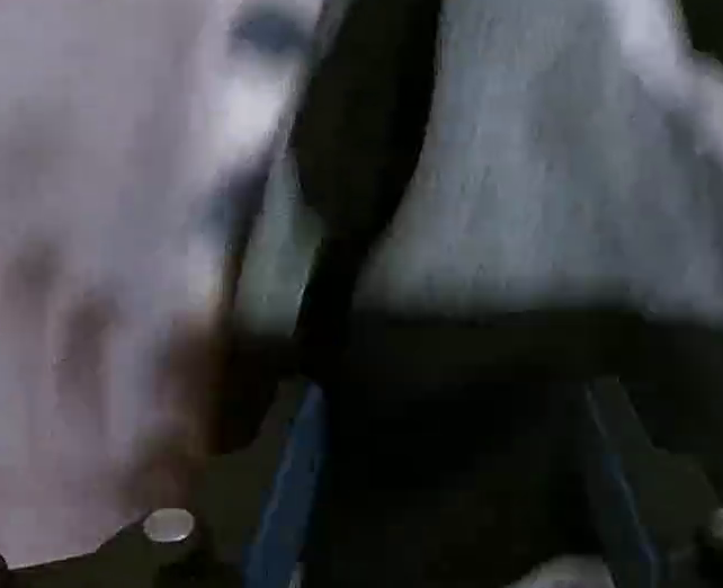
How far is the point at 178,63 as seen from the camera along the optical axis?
0.405 ft

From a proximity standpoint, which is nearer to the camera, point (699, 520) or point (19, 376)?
point (699, 520)

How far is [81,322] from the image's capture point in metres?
0.116

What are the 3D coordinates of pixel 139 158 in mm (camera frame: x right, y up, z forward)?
(-41, 24, 121)

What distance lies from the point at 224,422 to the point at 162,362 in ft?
0.058

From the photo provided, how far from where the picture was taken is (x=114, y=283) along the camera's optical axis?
4.74 inches

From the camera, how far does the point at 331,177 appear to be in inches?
5.22

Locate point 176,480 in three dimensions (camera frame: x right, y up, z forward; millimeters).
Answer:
(-37, -37, 130)

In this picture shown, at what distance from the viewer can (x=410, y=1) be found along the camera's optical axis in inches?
5.26

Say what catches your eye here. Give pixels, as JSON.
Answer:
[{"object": "small striped knit garment", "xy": [532, 167]}]

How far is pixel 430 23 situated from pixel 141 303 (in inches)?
3.14

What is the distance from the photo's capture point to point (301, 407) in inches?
4.44

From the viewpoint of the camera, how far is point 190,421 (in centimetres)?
13.2

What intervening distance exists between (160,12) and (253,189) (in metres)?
0.040

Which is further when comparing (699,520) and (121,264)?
(121,264)

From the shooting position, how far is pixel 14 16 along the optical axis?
0.099 meters

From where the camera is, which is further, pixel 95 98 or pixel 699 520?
pixel 95 98
